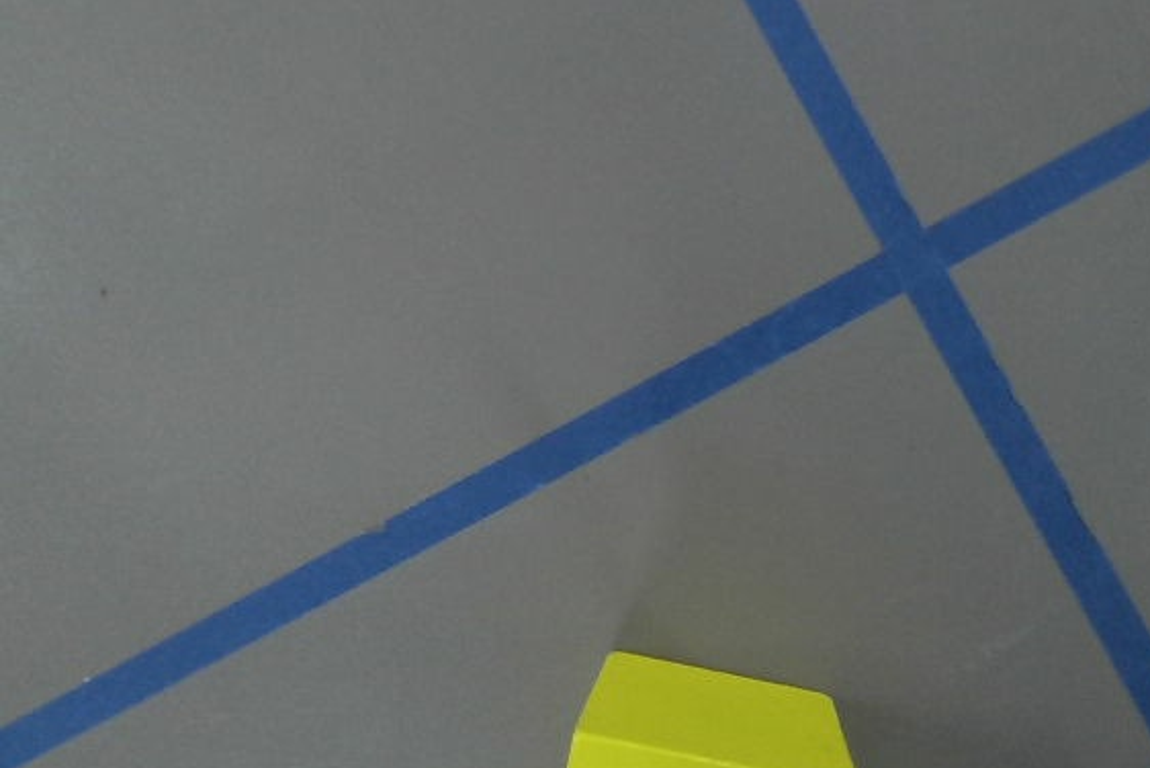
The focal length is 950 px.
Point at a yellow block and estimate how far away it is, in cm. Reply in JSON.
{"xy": [688, 756], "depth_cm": 16.2}
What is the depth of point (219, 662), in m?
0.219
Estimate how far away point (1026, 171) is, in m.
0.206
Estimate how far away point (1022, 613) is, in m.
0.207
